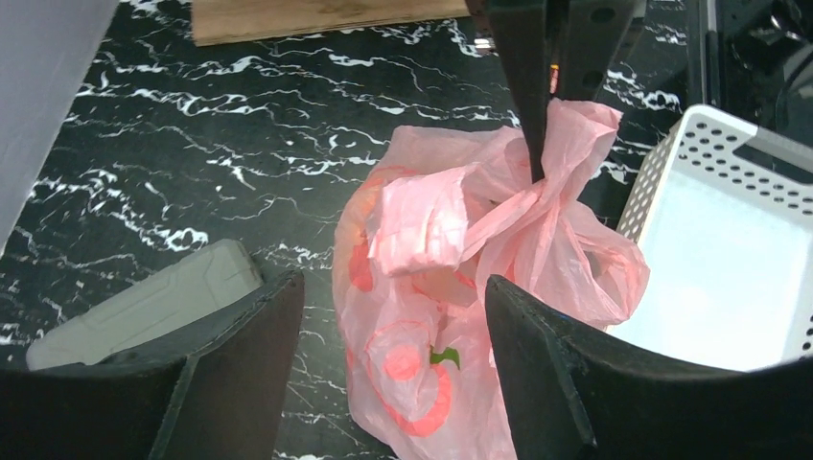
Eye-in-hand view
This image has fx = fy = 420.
To be level with the grey case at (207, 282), the gripper must still advance 11.9 cm.
In this image, the depth of the bag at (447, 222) is roughly 15.3 cm.
With respect to the gripper tips, the lateral displacement of the bag is 2.0 cm right.
